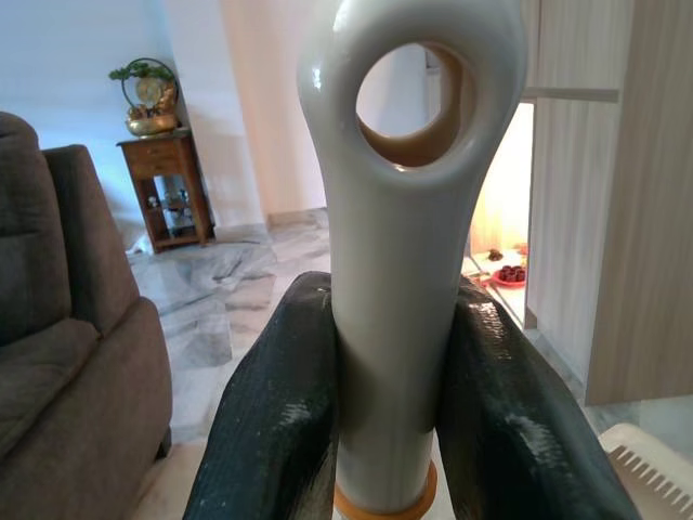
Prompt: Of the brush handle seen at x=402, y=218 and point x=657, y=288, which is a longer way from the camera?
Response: It's point x=657, y=288.

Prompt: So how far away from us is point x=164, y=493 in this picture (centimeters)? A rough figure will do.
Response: It's 107 cm away.

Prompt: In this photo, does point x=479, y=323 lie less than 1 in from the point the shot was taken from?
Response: No

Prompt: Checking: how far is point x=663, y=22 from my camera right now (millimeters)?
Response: The depth is 814 mm.

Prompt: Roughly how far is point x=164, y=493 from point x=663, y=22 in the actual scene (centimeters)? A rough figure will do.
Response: Close to 146 cm.

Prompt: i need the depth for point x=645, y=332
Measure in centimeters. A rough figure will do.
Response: 107 cm or so.

